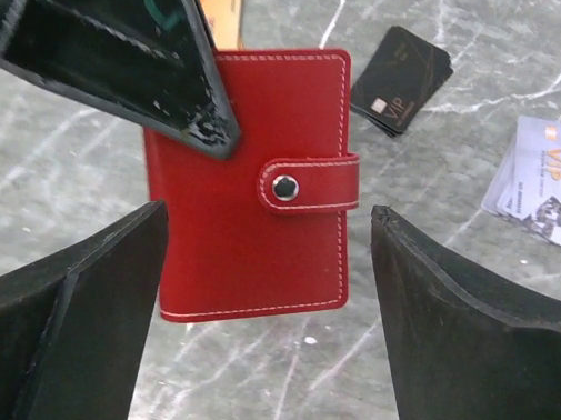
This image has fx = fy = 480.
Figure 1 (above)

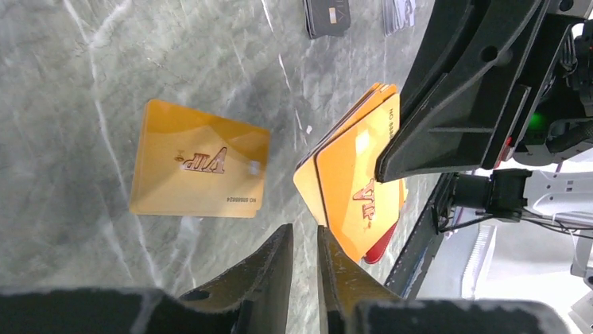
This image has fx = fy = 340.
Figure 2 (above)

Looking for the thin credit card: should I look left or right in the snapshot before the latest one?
right

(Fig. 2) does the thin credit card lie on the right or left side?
left

